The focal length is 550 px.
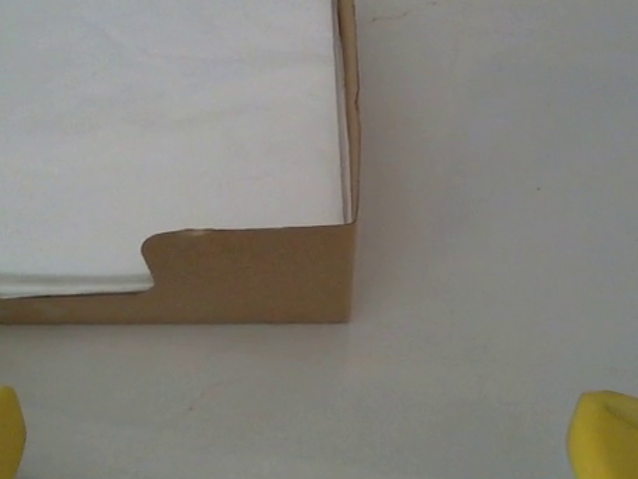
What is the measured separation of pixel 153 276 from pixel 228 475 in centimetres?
6.5

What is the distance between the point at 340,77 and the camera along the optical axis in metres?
0.218

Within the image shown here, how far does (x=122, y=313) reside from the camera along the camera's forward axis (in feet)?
0.615

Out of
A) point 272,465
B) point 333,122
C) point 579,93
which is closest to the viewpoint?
point 272,465

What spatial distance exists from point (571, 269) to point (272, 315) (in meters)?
0.113

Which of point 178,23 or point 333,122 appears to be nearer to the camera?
point 333,122

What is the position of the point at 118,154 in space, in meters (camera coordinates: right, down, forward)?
(-0.071, -0.030, 0.191)

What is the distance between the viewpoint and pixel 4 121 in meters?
0.201

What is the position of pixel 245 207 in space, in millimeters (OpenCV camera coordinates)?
(-24, -10, 177)

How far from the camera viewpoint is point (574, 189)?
9.17 inches

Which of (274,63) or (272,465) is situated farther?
(274,63)

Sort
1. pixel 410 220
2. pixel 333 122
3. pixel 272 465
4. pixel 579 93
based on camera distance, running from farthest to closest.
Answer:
pixel 579 93 > pixel 410 220 > pixel 333 122 > pixel 272 465

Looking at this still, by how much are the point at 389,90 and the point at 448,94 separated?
1.12 inches

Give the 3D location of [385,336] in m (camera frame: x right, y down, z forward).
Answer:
(0.023, 0.034, 0.195)

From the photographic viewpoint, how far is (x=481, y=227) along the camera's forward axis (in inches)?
8.75

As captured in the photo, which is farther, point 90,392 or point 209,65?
point 209,65

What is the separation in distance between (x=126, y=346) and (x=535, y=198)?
17.1cm

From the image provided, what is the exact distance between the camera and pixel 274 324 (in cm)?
19.7

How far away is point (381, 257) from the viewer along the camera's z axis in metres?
0.215

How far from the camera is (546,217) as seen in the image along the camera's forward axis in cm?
22.5

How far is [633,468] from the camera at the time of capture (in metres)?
0.082

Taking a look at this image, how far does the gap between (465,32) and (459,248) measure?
144mm

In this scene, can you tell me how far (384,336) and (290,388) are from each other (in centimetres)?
3.7
